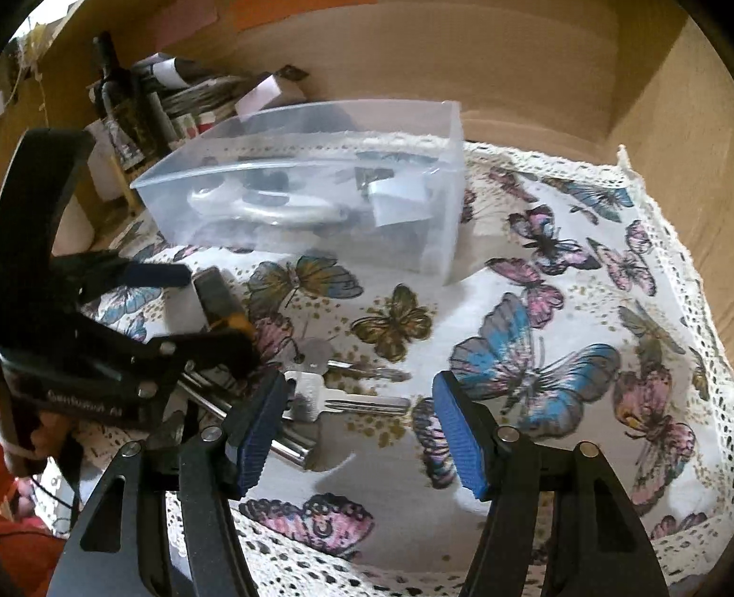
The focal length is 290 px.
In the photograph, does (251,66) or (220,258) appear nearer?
(220,258)

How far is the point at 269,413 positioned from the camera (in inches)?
3.41

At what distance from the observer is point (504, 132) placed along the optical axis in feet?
1.032

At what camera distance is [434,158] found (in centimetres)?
28.8

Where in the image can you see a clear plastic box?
[442,148]

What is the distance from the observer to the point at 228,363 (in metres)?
0.135

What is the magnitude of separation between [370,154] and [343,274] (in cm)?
18.7

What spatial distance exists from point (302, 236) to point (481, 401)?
142 millimetres

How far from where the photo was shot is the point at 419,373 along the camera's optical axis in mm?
136

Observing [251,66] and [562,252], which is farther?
[251,66]

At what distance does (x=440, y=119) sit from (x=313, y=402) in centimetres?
26.7

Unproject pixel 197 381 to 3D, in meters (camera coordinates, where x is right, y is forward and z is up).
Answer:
(-0.092, 0.136, -0.045)

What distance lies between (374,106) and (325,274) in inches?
7.18

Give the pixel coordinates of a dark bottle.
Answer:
[120, 110]

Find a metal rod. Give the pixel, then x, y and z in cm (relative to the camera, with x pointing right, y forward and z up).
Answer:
[290,446], at (-3.0, 10.5, -6.0)

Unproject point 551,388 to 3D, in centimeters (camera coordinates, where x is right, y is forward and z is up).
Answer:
(8.7, 11.2, -4.1)

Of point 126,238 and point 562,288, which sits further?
point 126,238

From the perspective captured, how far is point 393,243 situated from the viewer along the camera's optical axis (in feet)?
0.544

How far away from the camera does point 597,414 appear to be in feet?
0.303

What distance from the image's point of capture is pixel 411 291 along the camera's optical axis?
16.8 cm
